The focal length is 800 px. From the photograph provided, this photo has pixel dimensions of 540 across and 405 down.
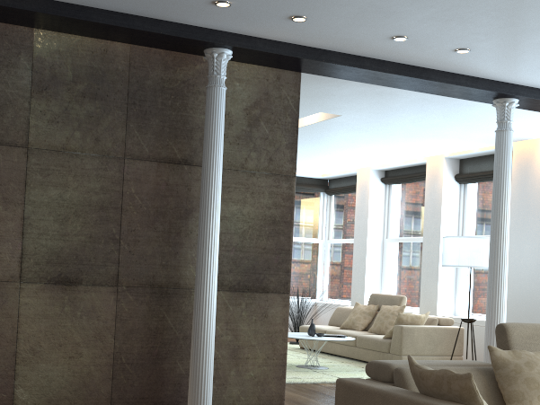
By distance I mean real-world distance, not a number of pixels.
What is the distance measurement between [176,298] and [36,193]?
139 centimetres

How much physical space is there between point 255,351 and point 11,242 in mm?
2218

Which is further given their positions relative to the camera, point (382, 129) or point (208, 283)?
point (382, 129)

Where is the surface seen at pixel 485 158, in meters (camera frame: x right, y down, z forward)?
(3.04, -0.61, 11.68)

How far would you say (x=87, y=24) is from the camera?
227 inches

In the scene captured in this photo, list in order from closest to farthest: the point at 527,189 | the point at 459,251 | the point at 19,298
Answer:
1. the point at 19,298
2. the point at 459,251
3. the point at 527,189

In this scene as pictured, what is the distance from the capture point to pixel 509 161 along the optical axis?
7635mm

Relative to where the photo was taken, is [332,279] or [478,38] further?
[332,279]

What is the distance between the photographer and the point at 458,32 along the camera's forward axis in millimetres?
6062

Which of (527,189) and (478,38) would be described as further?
(527,189)

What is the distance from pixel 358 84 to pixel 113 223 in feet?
9.54

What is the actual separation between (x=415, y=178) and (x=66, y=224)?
8.00 meters

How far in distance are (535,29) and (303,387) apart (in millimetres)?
4170

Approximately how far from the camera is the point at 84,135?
6.05 m

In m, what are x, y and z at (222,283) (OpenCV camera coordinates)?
(-0.39, 0.67, 6.53)

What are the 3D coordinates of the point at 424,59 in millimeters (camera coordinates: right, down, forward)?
(1267, -1173, 6811)

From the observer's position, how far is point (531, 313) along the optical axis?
33.7 feet

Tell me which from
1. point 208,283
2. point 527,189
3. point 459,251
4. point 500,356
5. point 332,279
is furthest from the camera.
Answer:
point 332,279

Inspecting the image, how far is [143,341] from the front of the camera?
618 centimetres

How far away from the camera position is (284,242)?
22.4 feet

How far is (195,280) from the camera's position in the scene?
6197mm

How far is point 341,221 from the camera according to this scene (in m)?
15.0

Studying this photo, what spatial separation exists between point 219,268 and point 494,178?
2845mm
